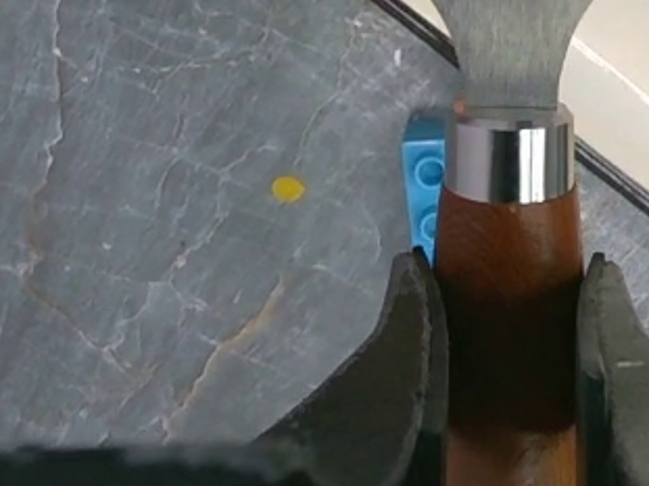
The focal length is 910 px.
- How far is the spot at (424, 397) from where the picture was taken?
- 9.3 cm
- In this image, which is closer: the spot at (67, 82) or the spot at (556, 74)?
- the spot at (556, 74)
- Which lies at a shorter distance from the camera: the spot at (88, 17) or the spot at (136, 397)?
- the spot at (88, 17)
